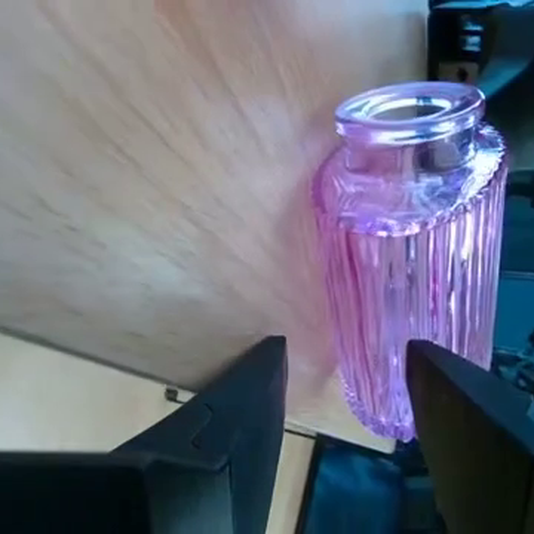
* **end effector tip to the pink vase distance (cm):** 4.2
